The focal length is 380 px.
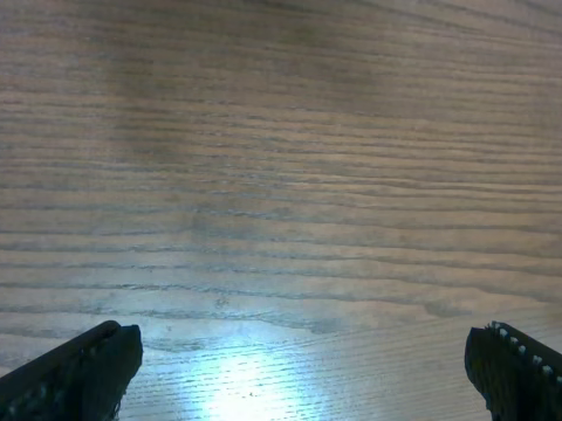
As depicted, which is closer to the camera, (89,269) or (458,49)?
(89,269)

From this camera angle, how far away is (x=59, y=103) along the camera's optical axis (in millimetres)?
193

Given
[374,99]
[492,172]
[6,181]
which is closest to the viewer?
[6,181]

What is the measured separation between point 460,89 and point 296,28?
0.11 m

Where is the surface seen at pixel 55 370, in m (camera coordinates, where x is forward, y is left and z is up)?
(0.074, 0.042, -0.030)

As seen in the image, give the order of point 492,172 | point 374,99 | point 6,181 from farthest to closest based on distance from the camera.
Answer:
point 492,172
point 374,99
point 6,181

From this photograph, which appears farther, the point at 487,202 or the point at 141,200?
the point at 487,202

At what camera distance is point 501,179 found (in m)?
0.25

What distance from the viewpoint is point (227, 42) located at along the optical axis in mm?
204

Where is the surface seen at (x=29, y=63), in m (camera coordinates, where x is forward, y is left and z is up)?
(0.188, 0.120, 0.070)

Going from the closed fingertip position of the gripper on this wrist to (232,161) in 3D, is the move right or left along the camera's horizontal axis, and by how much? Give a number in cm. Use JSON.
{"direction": "left", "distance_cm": 3.2}

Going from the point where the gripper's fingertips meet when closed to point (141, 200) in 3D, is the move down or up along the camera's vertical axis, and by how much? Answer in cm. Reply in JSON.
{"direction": "up", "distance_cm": 3.9}

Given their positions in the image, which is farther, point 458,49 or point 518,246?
point 518,246

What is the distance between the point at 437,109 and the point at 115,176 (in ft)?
0.63

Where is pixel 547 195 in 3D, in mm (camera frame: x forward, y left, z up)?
(260, -192, 11)

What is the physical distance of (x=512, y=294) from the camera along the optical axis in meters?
0.27

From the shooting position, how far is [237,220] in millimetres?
218

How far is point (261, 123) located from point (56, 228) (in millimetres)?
119

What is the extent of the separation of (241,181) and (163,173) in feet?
0.14

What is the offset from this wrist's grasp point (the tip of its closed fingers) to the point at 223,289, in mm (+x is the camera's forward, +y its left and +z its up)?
(126, 38, -11)

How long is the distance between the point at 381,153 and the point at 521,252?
0.436 ft

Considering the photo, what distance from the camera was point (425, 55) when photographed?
228 mm

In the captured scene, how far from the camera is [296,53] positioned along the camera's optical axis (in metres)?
0.21

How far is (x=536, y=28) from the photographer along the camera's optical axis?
242 millimetres

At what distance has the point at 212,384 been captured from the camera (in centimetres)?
22.7

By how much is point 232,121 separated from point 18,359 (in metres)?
0.17

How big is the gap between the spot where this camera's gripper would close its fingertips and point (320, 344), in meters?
0.15
